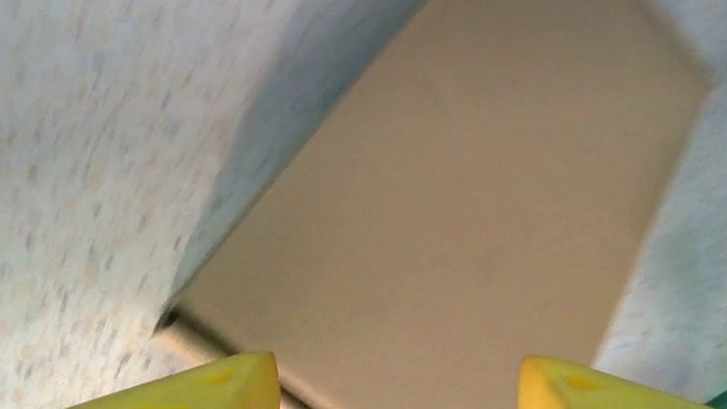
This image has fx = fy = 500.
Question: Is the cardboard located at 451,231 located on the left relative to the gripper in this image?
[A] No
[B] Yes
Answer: [A]

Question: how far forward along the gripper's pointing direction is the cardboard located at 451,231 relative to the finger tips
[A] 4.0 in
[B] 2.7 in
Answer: [A]

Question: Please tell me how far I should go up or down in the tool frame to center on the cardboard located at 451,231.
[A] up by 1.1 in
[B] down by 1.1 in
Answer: [B]

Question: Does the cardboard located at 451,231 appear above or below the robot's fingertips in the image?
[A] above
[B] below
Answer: [A]

